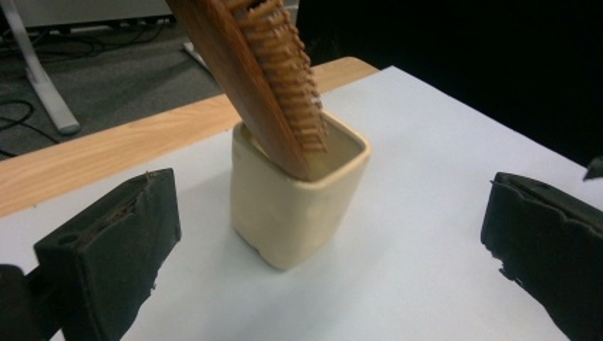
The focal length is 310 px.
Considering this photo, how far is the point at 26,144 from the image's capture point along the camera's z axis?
1.119 meters

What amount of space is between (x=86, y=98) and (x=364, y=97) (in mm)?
1359

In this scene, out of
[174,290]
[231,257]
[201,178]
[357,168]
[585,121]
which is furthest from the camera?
[585,121]

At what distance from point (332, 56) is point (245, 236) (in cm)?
141.7

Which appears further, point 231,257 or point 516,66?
point 516,66

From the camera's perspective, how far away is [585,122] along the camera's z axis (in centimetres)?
87.0

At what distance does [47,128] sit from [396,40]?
1.440 metres

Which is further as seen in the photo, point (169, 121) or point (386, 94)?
point (386, 94)

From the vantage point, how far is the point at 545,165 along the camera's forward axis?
0.457m

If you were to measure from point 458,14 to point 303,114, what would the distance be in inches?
46.18

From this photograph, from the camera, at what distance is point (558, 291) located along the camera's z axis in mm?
66

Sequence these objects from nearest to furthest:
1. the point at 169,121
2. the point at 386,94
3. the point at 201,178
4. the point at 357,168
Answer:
the point at 357,168 → the point at 201,178 → the point at 169,121 → the point at 386,94

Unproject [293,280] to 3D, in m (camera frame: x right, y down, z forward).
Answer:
(-0.007, 0.092, 0.259)

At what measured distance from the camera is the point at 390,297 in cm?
26.4

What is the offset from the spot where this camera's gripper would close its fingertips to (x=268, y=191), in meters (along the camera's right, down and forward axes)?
(-0.032, 0.006, 0.094)

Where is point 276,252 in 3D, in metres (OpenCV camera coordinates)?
(-0.020, 0.064, 0.244)

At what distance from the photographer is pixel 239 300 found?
238 mm

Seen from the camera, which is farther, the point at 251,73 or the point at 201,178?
the point at 201,178

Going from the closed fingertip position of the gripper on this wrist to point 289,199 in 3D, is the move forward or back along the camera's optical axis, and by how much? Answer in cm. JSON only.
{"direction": "forward", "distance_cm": 8.3}

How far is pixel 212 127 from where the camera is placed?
1.343ft

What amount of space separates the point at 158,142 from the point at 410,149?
1.070ft

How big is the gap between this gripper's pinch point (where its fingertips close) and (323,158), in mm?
143

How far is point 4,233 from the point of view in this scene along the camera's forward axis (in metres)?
0.242

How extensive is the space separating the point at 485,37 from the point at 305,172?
111.3 cm

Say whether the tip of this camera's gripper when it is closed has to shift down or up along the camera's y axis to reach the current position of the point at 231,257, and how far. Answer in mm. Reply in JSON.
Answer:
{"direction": "down", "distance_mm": 67}

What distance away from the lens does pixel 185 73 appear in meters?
1.618

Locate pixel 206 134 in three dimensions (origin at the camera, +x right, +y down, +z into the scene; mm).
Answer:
(-121, -47, 396)
